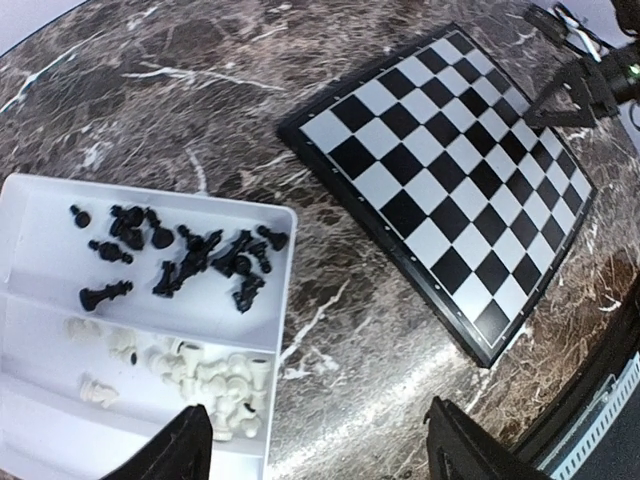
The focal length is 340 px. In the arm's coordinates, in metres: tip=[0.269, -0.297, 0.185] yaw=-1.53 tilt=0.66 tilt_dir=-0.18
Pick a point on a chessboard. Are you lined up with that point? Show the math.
Chessboard: at (474, 199)
Spot straight below the gripper: (282, 358)
Offset right in the picture: about 0.174 m
Offset up in the picture: about 0.132 m
Picture right, in the arm's axes = (cos(yaw), sin(yaw)) = (cos(-1.53), sin(-1.53)) = (0.041, -0.999)
Picture up, in the arm's axes = (-sin(yaw), cos(yaw)) = (0.999, 0.041)
Move = offset right * picture right + offset up * picture up = 0.174 * (0.041, -0.999) + 0.132 * (0.999, 0.041) = (0.139, -0.168) m
Goal = tip + move = (0.269, -0.297) + (0.139, -0.168) = (0.408, -0.465) m
Distance to move = sqrt(0.139^2 + (-0.168)^2) = 0.218 m
Lined up (within 0.02 m)? 0.218 >= 0.02, so no
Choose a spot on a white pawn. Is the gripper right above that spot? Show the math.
White pawn: at (94, 392)
Spot straight below the gripper: (282, 358)
Offset right in the picture: about -0.157 m
Offset up in the picture: about -0.036 m
Picture right, in the arm's axes = (cos(yaw), sin(yaw)) = (cos(-1.53), sin(-1.53)) = (0.041, -0.999)
Picture up, in the arm's axes = (-sin(yaw), cos(yaw)) = (0.999, 0.041)
Move = offset right * picture right + offset up * picture up = -0.157 * (0.041, -0.999) + (-0.036) * (0.999, 0.041) = (-0.042, 0.155) m
Goal = tip + move = (0.269, -0.297) + (-0.042, 0.155) = (0.227, -0.142) m
Distance to move = sqrt((-0.042)^2 + 0.155^2) = 0.161 m
Lined up (within 0.02 m)? 0.161 >= 0.02, so no
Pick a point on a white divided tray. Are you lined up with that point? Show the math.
White divided tray: at (56, 435)
Spot straight below the gripper: (282, 358)
Offset right in the picture: about -0.207 m
Offset up in the picture: about -0.086 m
Picture right, in the arm's axes = (cos(yaw), sin(yaw)) = (cos(-1.53), sin(-1.53)) = (0.041, -0.999)
Picture up, in the arm's axes = (-sin(yaw), cos(yaw)) = (0.999, 0.041)
Move = offset right * picture right + offset up * picture up = -0.207 * (0.041, -0.999) + (-0.086) * (0.999, 0.041) = (-0.094, 0.203) m
Goal = tip + move = (0.269, -0.297) + (-0.094, 0.203) = (0.175, -0.094) m
Distance to move = sqrt((-0.094)^2 + 0.203^2) = 0.224 m
Lined up (within 0.02 m)? 0.224 >= 0.02, so no
